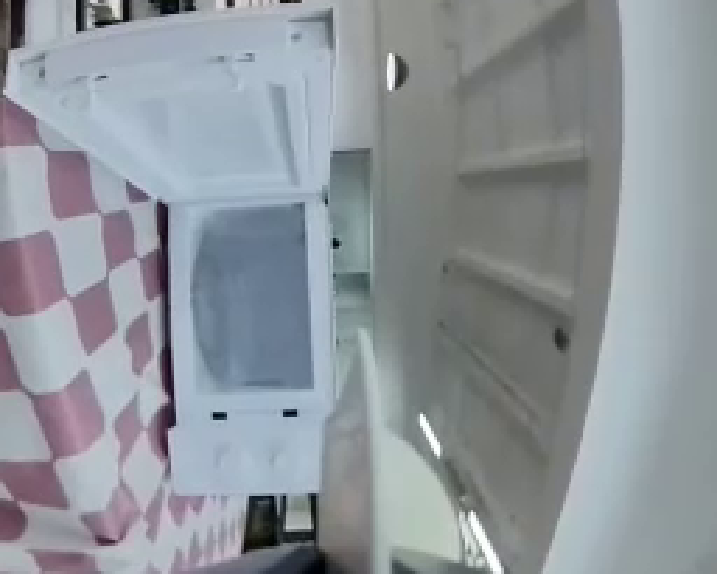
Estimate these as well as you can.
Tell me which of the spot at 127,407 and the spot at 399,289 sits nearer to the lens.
The spot at 127,407

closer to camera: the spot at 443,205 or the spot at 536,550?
The spot at 536,550

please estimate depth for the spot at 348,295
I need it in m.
6.45 m

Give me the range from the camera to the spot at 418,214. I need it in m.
5.93 m

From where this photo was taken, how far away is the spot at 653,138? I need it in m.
1.52 m

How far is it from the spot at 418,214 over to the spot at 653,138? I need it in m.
4.44 m

